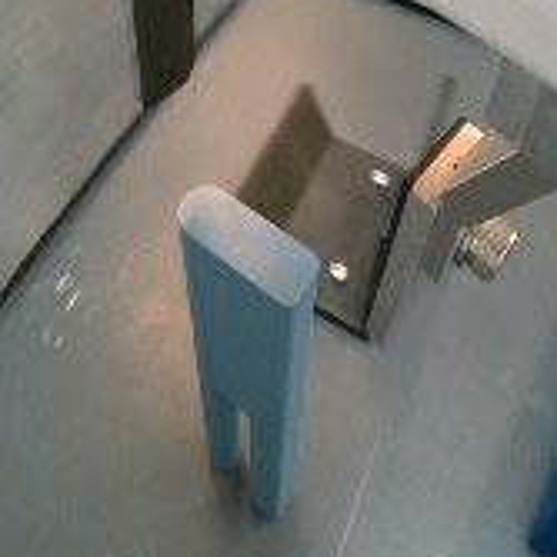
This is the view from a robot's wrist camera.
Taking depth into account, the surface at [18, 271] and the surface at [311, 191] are 0.217 m apart.
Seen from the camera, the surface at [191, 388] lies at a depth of 0.320 m.
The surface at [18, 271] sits 0.355 m from the camera.
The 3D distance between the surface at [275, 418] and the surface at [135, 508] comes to 0.117 m.
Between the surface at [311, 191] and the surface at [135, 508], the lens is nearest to the surface at [135, 508].
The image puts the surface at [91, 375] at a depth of 0.321 m.
